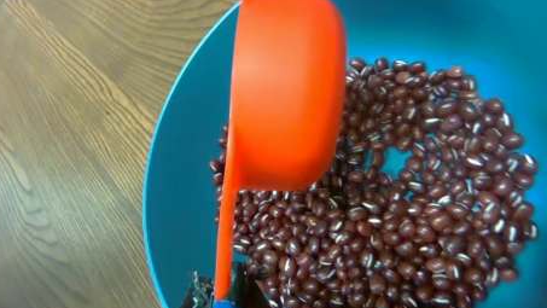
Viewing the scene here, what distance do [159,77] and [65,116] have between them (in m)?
0.16

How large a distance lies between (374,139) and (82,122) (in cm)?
34.6

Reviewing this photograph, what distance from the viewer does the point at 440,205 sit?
160 millimetres

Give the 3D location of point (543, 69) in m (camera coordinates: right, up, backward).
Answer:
(0.086, 0.027, -0.133)

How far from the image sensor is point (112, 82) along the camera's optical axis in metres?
0.40

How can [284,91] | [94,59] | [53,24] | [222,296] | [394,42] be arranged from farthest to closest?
[53,24] → [94,59] → [394,42] → [284,91] → [222,296]

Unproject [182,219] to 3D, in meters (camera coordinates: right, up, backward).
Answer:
(-0.043, -0.030, -0.180)

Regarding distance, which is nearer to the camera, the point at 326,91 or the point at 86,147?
the point at 326,91

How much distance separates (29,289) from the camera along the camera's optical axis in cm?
38.0

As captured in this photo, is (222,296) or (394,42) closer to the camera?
(222,296)

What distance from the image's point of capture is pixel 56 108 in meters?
0.46

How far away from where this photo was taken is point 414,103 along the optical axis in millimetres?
182

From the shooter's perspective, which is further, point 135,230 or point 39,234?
point 39,234

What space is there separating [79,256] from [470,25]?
0.35m

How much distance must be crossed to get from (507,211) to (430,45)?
78 mm

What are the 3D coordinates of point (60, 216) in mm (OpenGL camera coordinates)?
(-221, -65, -387)

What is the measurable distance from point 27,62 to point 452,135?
591 millimetres

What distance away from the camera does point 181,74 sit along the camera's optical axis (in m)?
0.18

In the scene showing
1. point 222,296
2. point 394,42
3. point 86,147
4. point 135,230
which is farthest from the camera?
point 86,147

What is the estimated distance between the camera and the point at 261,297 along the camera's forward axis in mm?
79

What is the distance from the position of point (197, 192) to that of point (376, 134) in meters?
0.09

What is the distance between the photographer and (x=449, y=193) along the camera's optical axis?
0.533 ft

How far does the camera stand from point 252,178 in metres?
0.11
